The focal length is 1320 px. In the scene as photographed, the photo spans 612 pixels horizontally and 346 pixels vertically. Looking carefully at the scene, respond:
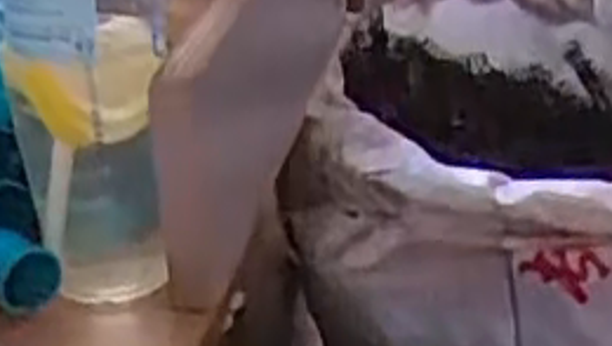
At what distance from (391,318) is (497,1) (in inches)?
17.41

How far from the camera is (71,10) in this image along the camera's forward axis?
1.746 feet

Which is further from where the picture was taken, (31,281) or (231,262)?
(231,262)

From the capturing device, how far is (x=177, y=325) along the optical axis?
1.922ft

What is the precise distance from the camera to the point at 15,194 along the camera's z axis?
0.644 m

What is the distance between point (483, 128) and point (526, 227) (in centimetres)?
42.6

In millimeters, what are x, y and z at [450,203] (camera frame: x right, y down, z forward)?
(82, 17, 749)

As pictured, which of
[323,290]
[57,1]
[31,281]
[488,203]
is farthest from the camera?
[323,290]

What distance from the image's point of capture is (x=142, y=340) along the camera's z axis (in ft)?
1.910

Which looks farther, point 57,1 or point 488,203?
point 488,203

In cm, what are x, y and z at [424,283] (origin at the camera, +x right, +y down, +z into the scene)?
(7.0, 6.5, 78.4)

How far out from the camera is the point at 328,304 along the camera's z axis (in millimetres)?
810

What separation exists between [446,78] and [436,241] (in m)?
0.396

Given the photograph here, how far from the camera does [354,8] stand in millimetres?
1100

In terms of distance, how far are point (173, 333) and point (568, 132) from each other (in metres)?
0.638

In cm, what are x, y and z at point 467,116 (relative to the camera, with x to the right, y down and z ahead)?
(14.2, -5.0, 115.4)

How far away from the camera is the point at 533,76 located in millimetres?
1216

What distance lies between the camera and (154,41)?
0.556 m

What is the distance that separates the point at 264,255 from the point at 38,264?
9.03 inches

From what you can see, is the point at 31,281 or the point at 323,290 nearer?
the point at 31,281

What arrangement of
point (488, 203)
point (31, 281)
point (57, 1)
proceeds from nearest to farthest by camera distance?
point (57, 1)
point (31, 281)
point (488, 203)

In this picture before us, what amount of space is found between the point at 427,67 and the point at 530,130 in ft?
0.394

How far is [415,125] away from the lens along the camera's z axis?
115.1 cm
